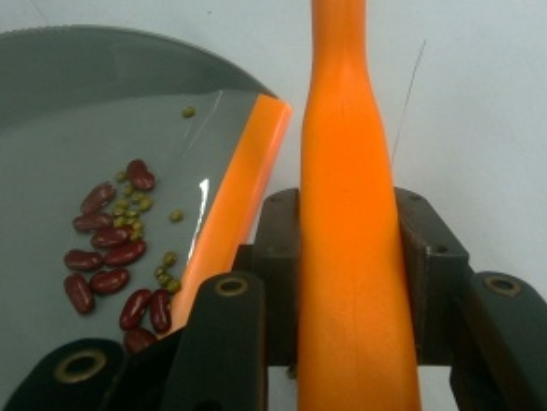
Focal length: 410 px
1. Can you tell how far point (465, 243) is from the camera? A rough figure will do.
15 centimeters
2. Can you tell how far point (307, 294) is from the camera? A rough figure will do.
8 centimeters
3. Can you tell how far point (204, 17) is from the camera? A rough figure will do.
24 centimeters
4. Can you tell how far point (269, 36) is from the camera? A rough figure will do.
22 centimeters
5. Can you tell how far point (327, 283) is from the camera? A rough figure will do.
8 centimeters
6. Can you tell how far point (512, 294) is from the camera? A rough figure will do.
7 centimeters
